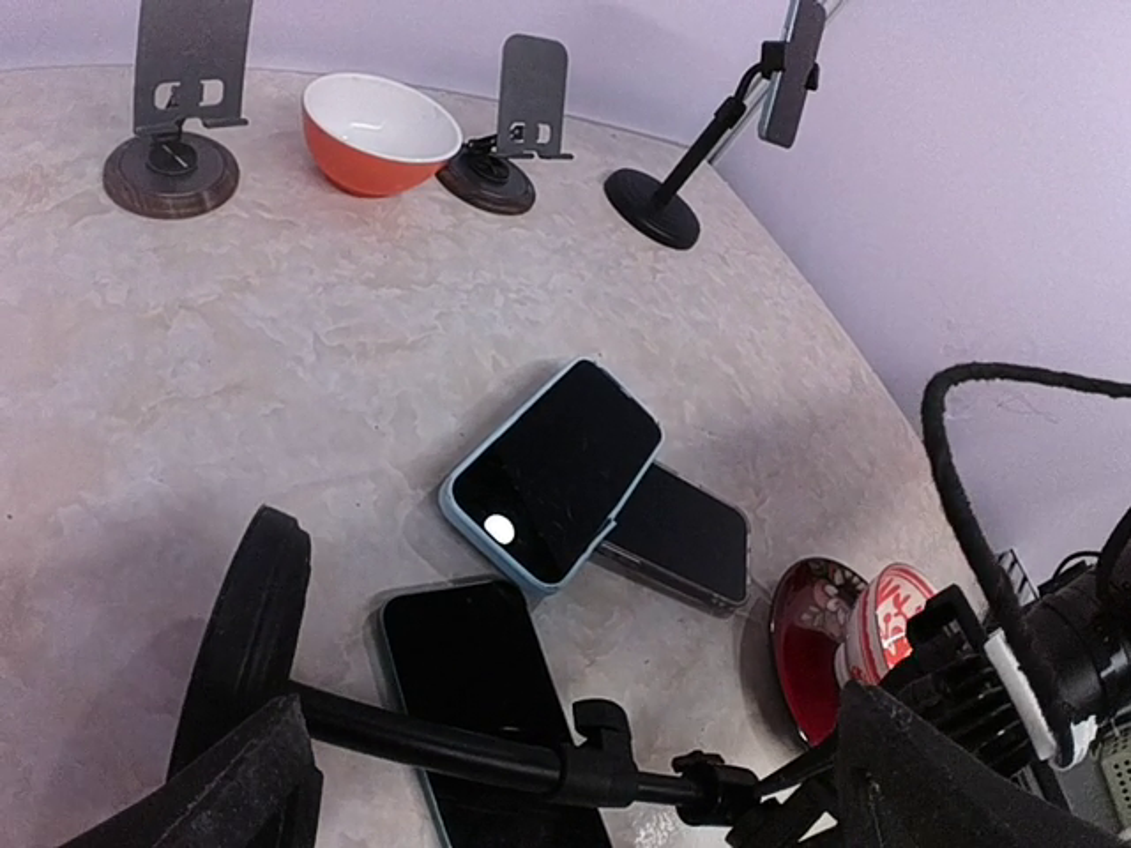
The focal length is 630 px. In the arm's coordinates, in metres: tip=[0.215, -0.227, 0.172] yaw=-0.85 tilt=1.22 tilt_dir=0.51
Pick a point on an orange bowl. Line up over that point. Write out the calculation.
Orange bowl: pixel (407, 142)
Where the gripper would land: (361, 799)
Gap right in the image: about -0.063 m (measured parallel to the ground, though from here the point appears right of the landing spot)
Gap up in the image: about 0.416 m
Image right, in the arm's axes = (cos(yaw), sin(yaw)) = (cos(-0.85), sin(-0.85)) = (0.660, -0.751)
Image up, in the arm's axes = (-sin(yaw), cos(yaw)) = (0.751, 0.660)
Move = gap right * image right + gap up * image up = -0.063 * (0.660, -0.751) + 0.416 * (0.751, 0.660) = (0.271, 0.322) m
Goal = tip + move = (0.215, -0.227) + (0.271, 0.322) = (0.486, 0.095) m
Length of the move = sqrt(0.271^2 + 0.322^2) = 0.421 m
Already lined up (within 0.02 m)? 0.421 >= 0.02, so no
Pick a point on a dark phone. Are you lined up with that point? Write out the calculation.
Dark phone: pixel (684, 539)
Where the gripper would land: (361, 799)
Gap right in the image: about 0.165 m
Gap up in the image: about 0.160 m
Image right, in the arm's axes = (cos(yaw), sin(yaw)) = (cos(-0.85), sin(-0.85)) = (0.660, -0.751)
Image up, in the arm's axes = (-sin(yaw), cos(yaw)) = (0.751, 0.660)
Move = gap right * image right + gap up * image up = 0.165 * (0.660, -0.751) + 0.160 * (0.751, 0.660) = (0.229, -0.018) m
Goal = tip + move = (0.215, -0.227) + (0.229, -0.018) = (0.444, -0.245) m
Length of the move = sqrt(0.229^2 + (-0.018)^2) = 0.230 m
Lined up (within 0.02 m)? 0.230 >= 0.02, so no
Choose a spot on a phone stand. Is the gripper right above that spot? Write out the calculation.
Phone stand: pixel (170, 172)
Where the gripper would land: (361, 799)
Gap right in the image: about -0.199 m
Gap up in the image: about 0.301 m
Image right, in the arm's axes = (cos(yaw), sin(yaw)) = (cos(-0.85), sin(-0.85)) = (0.660, -0.751)
Image up, in the arm's axes = (-sin(yaw), cos(yaw)) = (0.751, 0.660)
Move = gap right * image right + gap up * image up = -0.199 * (0.660, -0.751) + 0.301 * (0.751, 0.660) = (0.095, 0.348) m
Goal = tip + move = (0.215, -0.227) + (0.095, 0.348) = (0.310, 0.121) m
Length of the move = sqrt(0.095^2 + 0.348^2) = 0.361 m
Lined up (within 0.02 m)? 0.361 >= 0.02, so no
